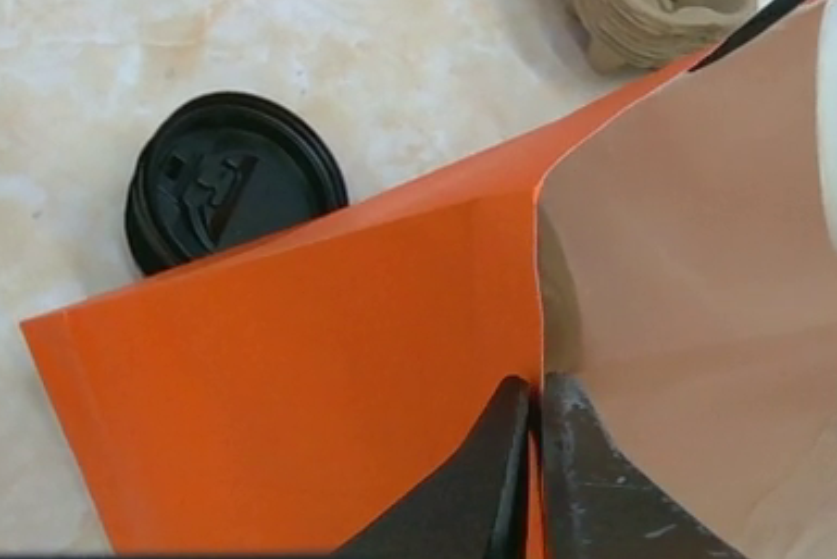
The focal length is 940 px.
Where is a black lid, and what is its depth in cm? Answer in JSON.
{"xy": [235, 175], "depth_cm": 41.4}
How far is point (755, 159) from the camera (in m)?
0.20
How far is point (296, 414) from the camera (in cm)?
20.4
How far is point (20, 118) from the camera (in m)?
0.44
